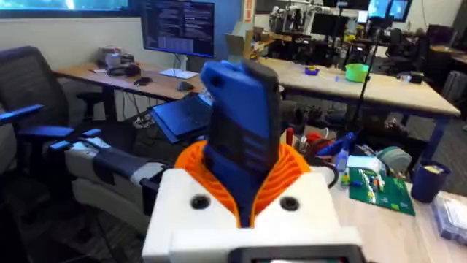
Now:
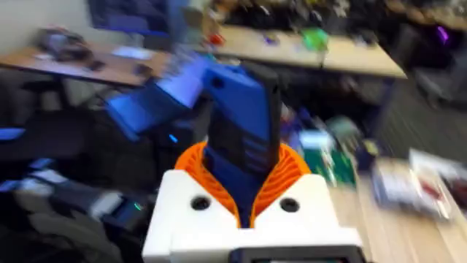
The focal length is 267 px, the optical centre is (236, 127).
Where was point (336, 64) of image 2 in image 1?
[378, 97]
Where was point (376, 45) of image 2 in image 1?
[422, 82]
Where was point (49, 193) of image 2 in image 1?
[94, 155]
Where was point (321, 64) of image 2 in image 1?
[361, 94]
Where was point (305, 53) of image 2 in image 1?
[345, 84]
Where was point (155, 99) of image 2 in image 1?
[195, 108]
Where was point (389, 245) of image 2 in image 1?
out of view
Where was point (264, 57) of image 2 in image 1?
[303, 84]
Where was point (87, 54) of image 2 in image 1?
[137, 71]
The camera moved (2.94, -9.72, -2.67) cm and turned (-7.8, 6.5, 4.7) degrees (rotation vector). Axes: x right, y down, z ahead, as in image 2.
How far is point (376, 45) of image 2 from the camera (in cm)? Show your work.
Match in image 1: (422, 82)
Lens distortion: small
Without the rotation = (422, 82) rotated by (7.8, -6.5, -4.7) degrees = (380, 34)
Parallax in y = 34 - 45 = -11 px
Pixels from centre = 34 - 127 = -93 px
Depth = (focal length × move down - pixels from centre × move ahead) / parallax = (267 × (-9.72) - (-93) × (-2.67)) / (-11) = (-2595.24 - 248.31) / (-11) = -2843.55 / (-11) = 258.5 cm
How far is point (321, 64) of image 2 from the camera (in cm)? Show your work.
Match in image 1: (361, 94)
Lens distortion: small
Without the rotation = (361, 94) rotated by (7.8, -6.5, -4.7) degrees = (324, 50)
Parallax in y = 50 - 64 = -14 px
Pixels from centre = 50 - 127 = -77 px
Depth = (focal length × move down - pixels from centre × move ahead) / parallax = (267 × (-9.72) - (-77) × (-2.67)) / (-14) = (-2595.24 - 205.59) / (-14) = -2800.83 / (-14) = 200.1 cm
